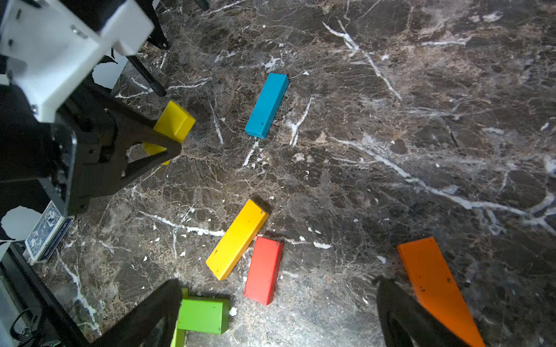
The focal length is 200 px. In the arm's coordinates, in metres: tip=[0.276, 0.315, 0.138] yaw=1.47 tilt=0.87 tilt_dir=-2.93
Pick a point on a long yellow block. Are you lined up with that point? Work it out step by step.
Long yellow block: pixel (248, 223)
Going straight down, the gripper lands at: (316, 272)
Offset right in the picture ≈ -0.074 m
Offset up in the picture ≈ 0.049 m
Picture right, in the arm's axes = (cos(yaw), sin(yaw)) = (cos(1.47), sin(1.47)) = (0.101, 0.995)
Picture up, in the arm's axes = (-sin(yaw), cos(yaw)) = (-0.995, 0.101)
Move = offset right × picture right + offset up × picture up = -0.074 × (0.101, 0.995) + 0.049 × (-0.995, 0.101) = (-0.056, -0.069) m
Target = tip + move = (0.276, 0.315) + (-0.056, -0.069) = (0.220, 0.246) m
Distance to move = √((-0.056)² + (-0.069)²) = 0.089 m
Lined up (within 0.02 m)? 0.089 ≥ 0.02, so no
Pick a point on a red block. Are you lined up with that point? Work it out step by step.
Red block: pixel (267, 252)
Going straight down, the gripper lands at: (316, 272)
Offset right in the picture ≈ -0.050 m
Offset up in the picture ≈ 0.018 m
Picture right, in the arm's axes = (cos(yaw), sin(yaw)) = (cos(1.47), sin(1.47)) = (0.101, 0.995)
Picture up, in the arm's axes = (-sin(yaw), cos(yaw)) = (-0.995, 0.101)
Move = offset right × picture right + offset up × picture up = -0.050 × (0.101, 0.995) + 0.018 × (-0.995, 0.101) = (-0.023, -0.048) m
Target = tip + move = (0.276, 0.315) + (-0.023, -0.048) = (0.253, 0.267) m
Distance to move = √((-0.023)² + (-0.048)²) = 0.053 m
Lined up (within 0.02 m)? 0.053 ≥ 0.02, so no
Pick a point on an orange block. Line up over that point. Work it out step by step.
Orange block: pixel (435, 286)
Going straight down, the gripper lands at: (316, 272)
Offset right in the picture ≈ 0.100 m
Offset up in the picture ≈ -0.005 m
Picture right, in the arm's axes = (cos(yaw), sin(yaw)) = (cos(1.47), sin(1.47)) = (0.101, 0.995)
Picture up, in the arm's axes = (-sin(yaw), cos(yaw)) = (-0.995, 0.101)
Move = offset right × picture right + offset up × picture up = 0.100 × (0.101, 0.995) + (-0.005) × (-0.995, 0.101) = (0.015, 0.099) m
Target = tip + move = (0.276, 0.315) + (0.015, 0.099) = (0.291, 0.414) m
Distance to move = √(0.015² + 0.099²) = 0.100 m
Lined up to begin with (within 0.02 m)? 0.100 ≥ 0.02, so no
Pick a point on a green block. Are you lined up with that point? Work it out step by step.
Green block: pixel (203, 316)
Going straight down, the gripper lands at: (316, 272)
Offset right in the picture ≈ -0.126 m
Offset up in the picture ≈ -0.046 m
Picture right, in the arm's axes = (cos(yaw), sin(yaw)) = (cos(1.47), sin(1.47)) = (0.101, 0.995)
Picture up, in the arm's axes = (-sin(yaw), cos(yaw)) = (-0.995, 0.101)
Move = offset right × picture right + offset up × picture up = -0.126 × (0.101, 0.995) + (-0.046) × (-0.995, 0.101) = (0.033, -0.130) m
Target = tip + move = (0.276, 0.315) + (0.033, -0.130) = (0.309, 0.185) m
Distance to move = √(0.033² + (-0.130)²) = 0.134 m
Lined up (within 0.02 m)? 0.134 ≥ 0.02, so no
